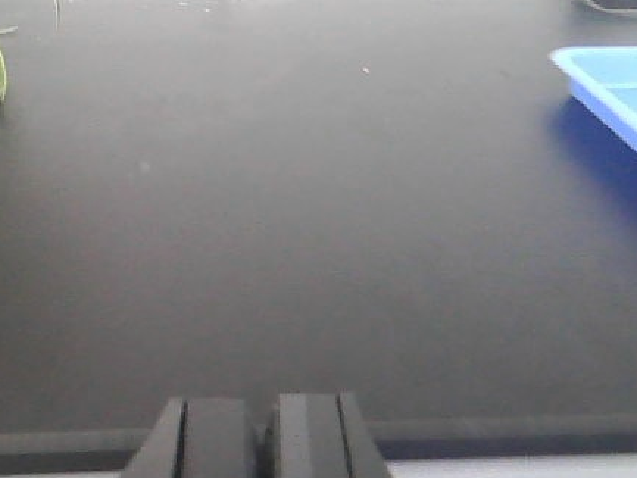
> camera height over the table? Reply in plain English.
The camera is 22.5 centimetres above the table.
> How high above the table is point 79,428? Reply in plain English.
Relative to the table, the height of point 79,428 is 0.0 centimetres.
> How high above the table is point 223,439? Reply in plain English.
Point 223,439 is 14.3 centimetres above the table.
